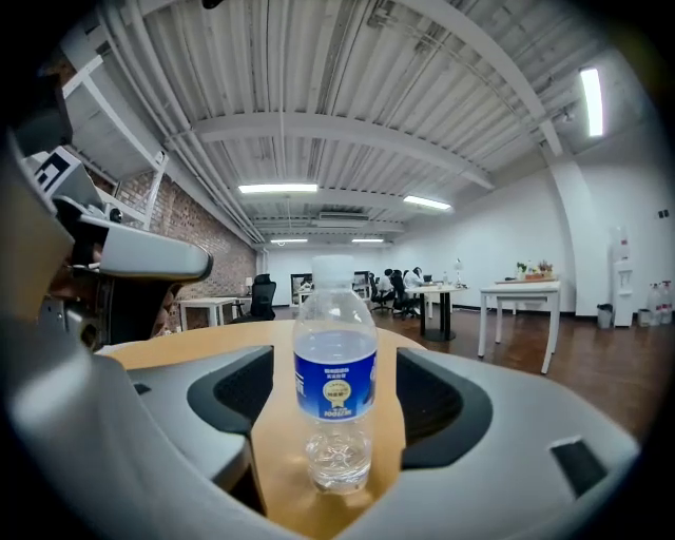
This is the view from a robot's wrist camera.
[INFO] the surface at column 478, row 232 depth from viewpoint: 8 feet.
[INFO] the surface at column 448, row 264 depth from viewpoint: 11 feet.
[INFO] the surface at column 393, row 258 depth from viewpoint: 15 feet.
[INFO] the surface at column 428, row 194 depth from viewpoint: 10 feet.
